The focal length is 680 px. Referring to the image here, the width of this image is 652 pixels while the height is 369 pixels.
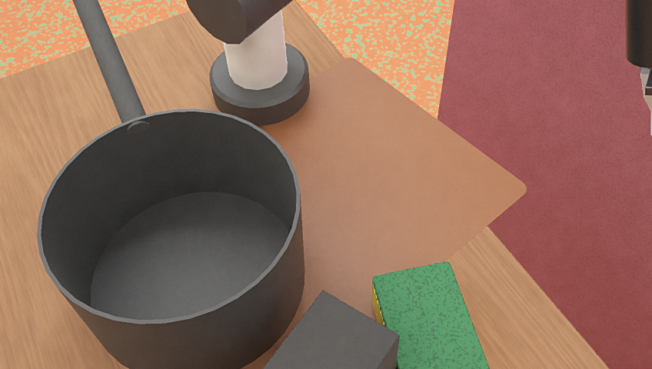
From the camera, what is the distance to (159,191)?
25.55 inches

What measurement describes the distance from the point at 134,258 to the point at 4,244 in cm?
13.1

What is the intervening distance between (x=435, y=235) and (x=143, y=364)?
0.920 feet

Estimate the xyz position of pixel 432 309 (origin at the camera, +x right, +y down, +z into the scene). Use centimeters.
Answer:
(8.5, 10.0, 54.3)

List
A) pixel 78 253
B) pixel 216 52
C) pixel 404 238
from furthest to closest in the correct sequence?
pixel 216 52 → pixel 404 238 → pixel 78 253

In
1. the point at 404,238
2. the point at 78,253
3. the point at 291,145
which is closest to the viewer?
the point at 78,253

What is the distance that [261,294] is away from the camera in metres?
0.493

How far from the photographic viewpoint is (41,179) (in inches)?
27.05

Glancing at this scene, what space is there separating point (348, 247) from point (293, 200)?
88mm

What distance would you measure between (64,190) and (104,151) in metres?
0.048

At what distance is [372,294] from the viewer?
22.81 inches

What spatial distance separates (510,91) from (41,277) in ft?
2.437

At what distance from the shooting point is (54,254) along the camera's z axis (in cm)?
52.6

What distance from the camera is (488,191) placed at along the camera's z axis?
2.166 feet

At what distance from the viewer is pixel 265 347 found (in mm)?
560

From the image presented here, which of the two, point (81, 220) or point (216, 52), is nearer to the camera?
point (81, 220)

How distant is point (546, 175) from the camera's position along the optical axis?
1070 mm

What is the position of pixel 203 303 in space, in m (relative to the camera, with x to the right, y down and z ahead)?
(-0.107, 0.104, 0.592)

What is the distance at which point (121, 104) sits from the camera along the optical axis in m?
0.584

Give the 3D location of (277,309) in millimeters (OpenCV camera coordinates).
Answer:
(-38, 98, 534)

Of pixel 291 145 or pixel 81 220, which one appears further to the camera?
pixel 291 145

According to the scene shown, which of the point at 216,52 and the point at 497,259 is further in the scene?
the point at 216,52

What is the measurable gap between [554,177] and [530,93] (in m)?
0.138
